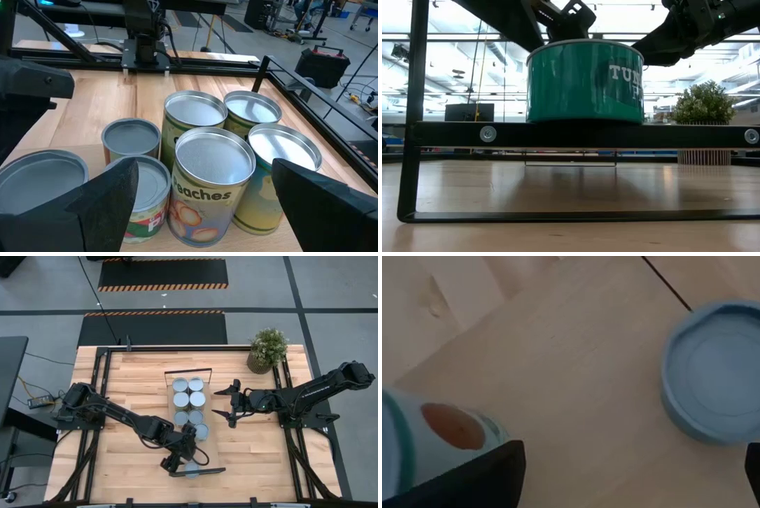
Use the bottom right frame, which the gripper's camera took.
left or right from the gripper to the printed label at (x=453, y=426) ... left
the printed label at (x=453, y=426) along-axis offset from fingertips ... 0.7 in
